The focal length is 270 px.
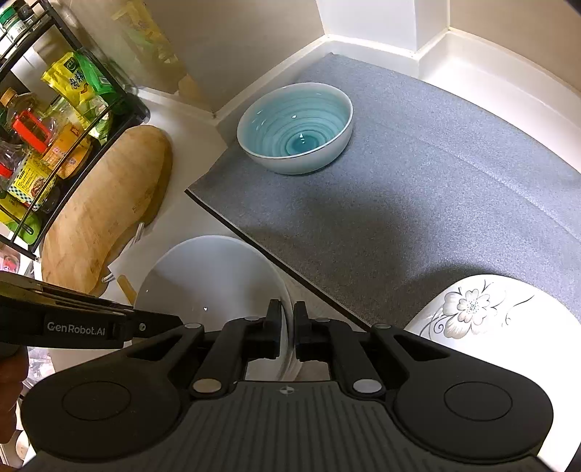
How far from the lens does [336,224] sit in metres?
0.236

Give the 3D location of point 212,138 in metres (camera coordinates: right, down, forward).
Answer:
(-0.093, -0.132, 0.314)

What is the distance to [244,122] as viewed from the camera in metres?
0.261

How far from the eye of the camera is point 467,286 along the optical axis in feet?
0.481

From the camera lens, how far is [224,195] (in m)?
0.283

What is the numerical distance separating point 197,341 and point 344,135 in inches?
8.52

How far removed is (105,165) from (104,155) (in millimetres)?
40

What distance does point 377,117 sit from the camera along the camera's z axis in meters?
0.267

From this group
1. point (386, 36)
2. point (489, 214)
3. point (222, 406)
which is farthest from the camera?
point (386, 36)

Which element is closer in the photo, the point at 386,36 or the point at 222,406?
the point at 222,406

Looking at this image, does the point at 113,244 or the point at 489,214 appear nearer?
the point at 489,214

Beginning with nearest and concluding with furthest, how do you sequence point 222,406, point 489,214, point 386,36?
point 222,406, point 489,214, point 386,36

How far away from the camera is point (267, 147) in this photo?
28.2 centimetres

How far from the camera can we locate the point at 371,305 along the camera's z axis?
0.202 metres

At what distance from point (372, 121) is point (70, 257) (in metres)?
0.448

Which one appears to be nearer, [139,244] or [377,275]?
[377,275]

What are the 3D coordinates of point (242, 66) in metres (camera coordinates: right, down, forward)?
(-0.050, -0.202, 0.260)

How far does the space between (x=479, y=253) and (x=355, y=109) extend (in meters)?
0.204

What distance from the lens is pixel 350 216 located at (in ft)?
0.771

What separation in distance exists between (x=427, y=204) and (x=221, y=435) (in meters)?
0.235

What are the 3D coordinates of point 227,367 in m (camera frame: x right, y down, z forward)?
(-0.015, 0.032, 0.065)

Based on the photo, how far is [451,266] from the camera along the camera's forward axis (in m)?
0.193

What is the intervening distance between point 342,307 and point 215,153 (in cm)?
23.5
